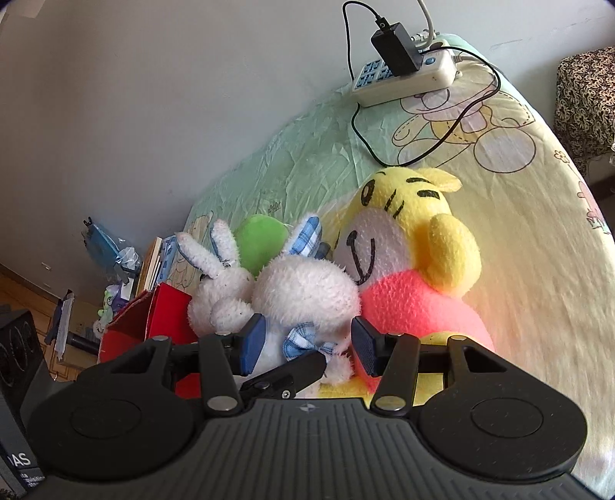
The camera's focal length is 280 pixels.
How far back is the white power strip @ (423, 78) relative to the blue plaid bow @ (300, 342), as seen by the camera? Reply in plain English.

The gap is 14.9 centimeters.

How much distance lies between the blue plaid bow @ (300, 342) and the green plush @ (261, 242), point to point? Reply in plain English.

It comes to 17.3 centimeters.

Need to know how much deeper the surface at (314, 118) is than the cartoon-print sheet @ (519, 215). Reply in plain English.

The surface at (314, 118) is farther by 31.6 centimeters.

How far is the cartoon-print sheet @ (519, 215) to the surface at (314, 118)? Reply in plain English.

They're about 41.6 centimeters apart.

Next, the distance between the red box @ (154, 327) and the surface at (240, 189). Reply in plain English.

Roughly 38.3 centimeters.

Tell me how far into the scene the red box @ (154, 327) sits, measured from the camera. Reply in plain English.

It's roughly 25.4 centimeters from the lens.

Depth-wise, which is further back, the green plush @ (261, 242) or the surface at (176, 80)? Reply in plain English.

The surface at (176, 80) lies farther out.

